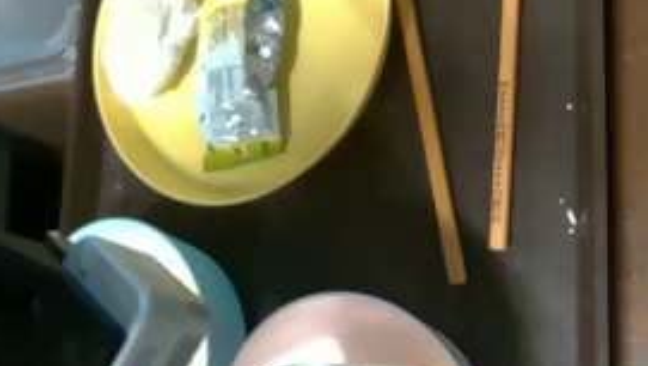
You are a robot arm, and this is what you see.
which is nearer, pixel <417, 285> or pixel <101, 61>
Pixel <417, 285>

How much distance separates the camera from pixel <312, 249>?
37.6 cm

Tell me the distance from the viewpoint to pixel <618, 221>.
30.8 cm

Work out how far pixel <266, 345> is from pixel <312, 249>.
6.2 cm

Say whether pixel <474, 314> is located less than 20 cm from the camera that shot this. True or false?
False

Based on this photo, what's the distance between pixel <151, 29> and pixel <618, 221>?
25.5 cm

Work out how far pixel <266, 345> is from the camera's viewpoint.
32.9 cm

